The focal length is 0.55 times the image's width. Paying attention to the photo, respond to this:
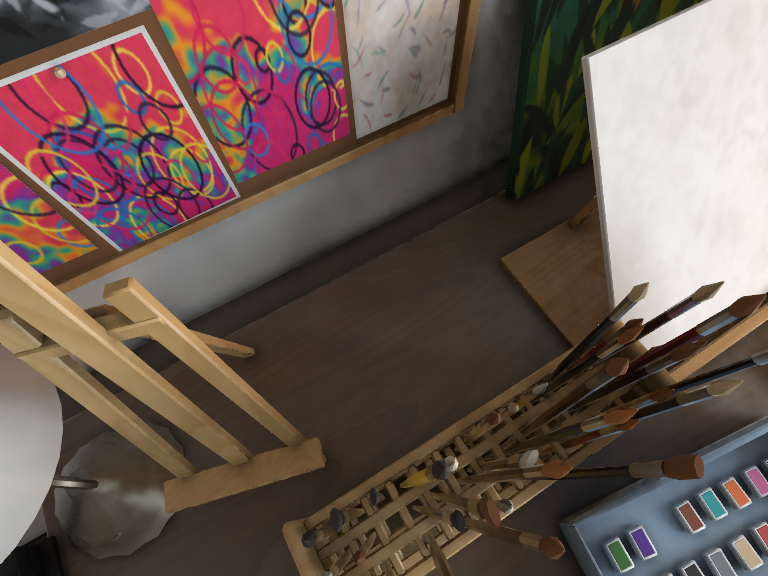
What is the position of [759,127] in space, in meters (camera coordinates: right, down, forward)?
(0.407, -0.174, 0.466)

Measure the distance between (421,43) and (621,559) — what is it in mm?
587

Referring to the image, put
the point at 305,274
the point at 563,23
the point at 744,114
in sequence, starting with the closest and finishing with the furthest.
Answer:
the point at 744,114 → the point at 563,23 → the point at 305,274

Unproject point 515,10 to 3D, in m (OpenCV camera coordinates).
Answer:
(0.154, -0.326, 0.504)

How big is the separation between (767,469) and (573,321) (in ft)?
0.863

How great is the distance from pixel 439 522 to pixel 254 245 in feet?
1.346

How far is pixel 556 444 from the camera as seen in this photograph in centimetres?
40.1

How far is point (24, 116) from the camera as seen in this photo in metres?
0.316

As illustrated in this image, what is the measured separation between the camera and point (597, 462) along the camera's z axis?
514mm

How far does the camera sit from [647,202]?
43.7 cm

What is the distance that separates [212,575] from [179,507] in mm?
113

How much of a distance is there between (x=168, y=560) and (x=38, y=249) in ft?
1.180

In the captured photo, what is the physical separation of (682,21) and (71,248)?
0.605 meters

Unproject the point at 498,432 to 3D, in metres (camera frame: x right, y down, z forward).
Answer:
(0.108, 0.137, 0.406)

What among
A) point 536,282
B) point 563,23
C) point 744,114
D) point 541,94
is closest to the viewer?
point 744,114

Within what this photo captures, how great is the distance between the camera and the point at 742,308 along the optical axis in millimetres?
236

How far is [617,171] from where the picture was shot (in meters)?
0.407

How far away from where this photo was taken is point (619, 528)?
0.480 meters

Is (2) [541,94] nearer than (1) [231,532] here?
No

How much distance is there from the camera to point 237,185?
1.558 feet

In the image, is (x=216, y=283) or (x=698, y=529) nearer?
(x=698, y=529)

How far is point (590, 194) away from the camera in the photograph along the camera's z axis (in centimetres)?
68.8

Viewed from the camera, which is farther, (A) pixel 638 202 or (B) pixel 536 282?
(B) pixel 536 282
